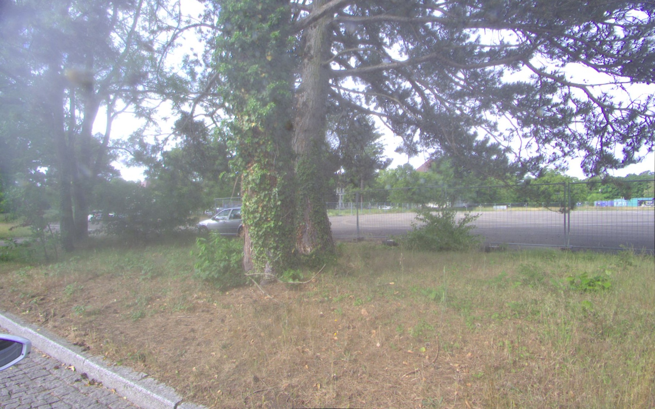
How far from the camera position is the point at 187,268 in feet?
20.0

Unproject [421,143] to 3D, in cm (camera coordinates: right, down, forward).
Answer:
(361, -250, 1289)

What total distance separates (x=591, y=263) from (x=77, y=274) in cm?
994

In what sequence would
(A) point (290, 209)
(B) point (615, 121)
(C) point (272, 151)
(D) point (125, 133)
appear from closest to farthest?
(C) point (272, 151)
(A) point (290, 209)
(B) point (615, 121)
(D) point (125, 133)

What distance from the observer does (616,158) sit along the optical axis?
6925mm

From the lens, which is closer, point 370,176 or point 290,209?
point 290,209

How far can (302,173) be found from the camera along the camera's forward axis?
7088 mm

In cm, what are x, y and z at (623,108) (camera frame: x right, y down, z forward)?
(589, -197, 669)

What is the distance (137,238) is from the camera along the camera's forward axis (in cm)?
1185

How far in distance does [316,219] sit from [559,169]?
18.2ft

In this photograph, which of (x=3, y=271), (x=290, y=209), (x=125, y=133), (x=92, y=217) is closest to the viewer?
(x=290, y=209)

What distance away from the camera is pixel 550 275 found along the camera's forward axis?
5.44 metres

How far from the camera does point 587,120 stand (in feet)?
22.8

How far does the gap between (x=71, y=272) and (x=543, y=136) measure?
10.3m

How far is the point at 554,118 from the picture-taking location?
7.06 metres

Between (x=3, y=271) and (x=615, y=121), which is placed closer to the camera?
(x=615, y=121)

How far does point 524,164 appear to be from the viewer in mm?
8582

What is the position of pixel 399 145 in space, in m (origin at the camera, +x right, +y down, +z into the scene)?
(2.80, -2.46, 13.12)

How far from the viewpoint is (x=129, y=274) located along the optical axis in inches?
244

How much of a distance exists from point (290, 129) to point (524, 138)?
6084 mm

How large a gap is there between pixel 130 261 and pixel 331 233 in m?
4.13

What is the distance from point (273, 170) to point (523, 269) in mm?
4512

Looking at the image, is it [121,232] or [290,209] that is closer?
[290,209]
